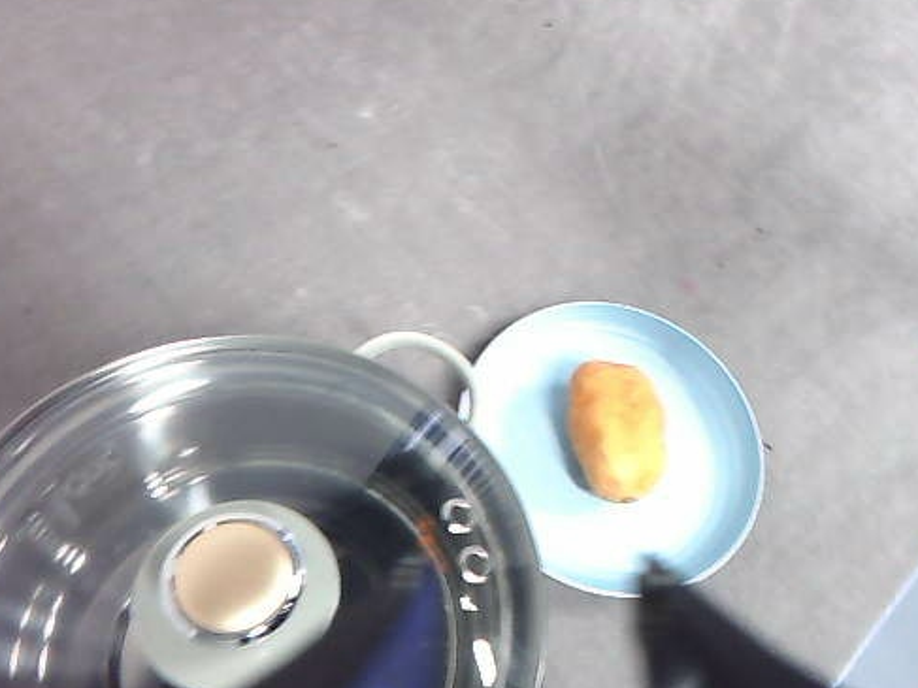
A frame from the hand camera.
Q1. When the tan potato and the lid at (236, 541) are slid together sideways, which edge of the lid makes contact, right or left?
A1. right

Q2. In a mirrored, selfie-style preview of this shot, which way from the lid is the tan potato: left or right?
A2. left

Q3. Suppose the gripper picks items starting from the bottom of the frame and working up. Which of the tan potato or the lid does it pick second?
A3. the tan potato

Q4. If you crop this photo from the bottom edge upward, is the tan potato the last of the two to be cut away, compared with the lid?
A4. yes

